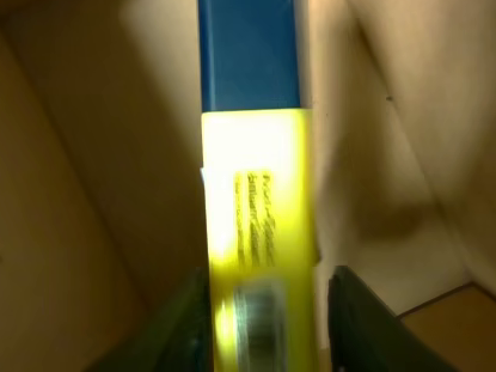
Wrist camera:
Query: What planar move lines the claw up with the yellow highlighter, no forward motion?
[A] left 0.00 meters, down 0.02 meters
[B] left 0.00 meters, up 0.02 meters
Result: B
